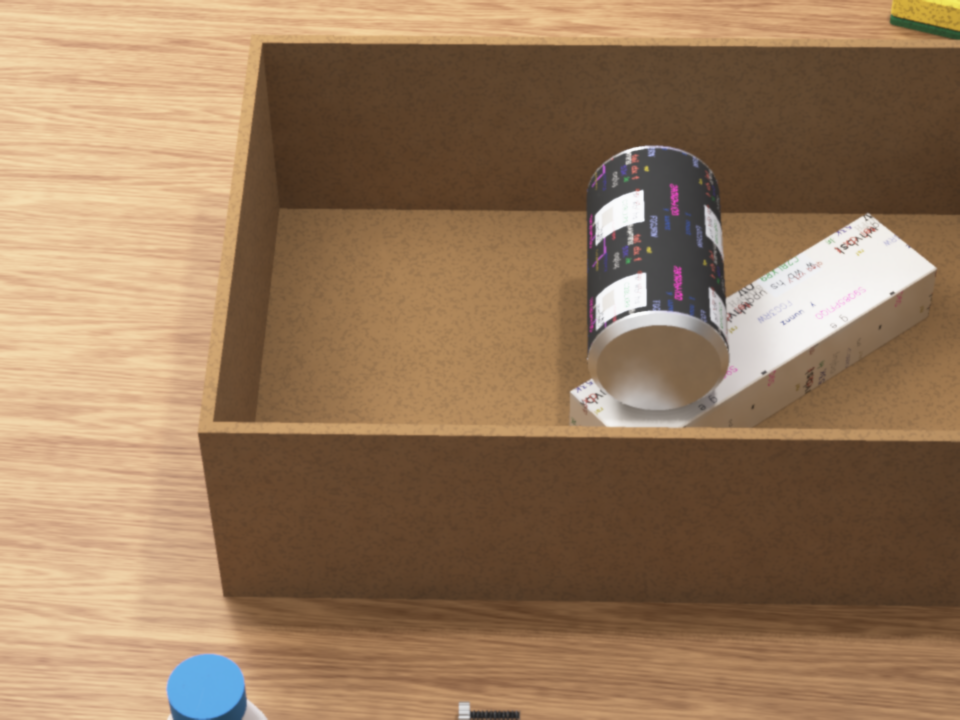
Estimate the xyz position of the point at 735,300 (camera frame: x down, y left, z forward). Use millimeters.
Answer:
(-30, -127, 1191)

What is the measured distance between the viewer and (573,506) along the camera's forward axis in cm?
106.6

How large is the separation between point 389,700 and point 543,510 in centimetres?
11.2

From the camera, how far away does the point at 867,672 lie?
1.091 metres

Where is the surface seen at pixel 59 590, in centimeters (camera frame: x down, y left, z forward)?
(10.8, 19.7, 112.8)

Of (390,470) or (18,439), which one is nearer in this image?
(390,470)

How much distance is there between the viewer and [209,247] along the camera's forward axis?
127.6 cm

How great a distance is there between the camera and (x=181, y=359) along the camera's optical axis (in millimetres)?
1223

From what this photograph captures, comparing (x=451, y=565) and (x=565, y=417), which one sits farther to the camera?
(x=565, y=417)

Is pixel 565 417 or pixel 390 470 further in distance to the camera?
pixel 565 417

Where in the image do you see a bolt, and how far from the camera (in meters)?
(484,715), 1.070 meters

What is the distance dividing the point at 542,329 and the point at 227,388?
20.7 centimetres

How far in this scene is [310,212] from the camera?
128.8 centimetres

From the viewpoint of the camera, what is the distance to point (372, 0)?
55.44 inches

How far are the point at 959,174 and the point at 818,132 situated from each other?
82 millimetres

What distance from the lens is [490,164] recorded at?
126.2 cm

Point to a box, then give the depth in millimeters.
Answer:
[795,330], 1177 millimeters

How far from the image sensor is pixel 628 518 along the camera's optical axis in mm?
1072

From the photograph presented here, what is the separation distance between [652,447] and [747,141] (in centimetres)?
26.7
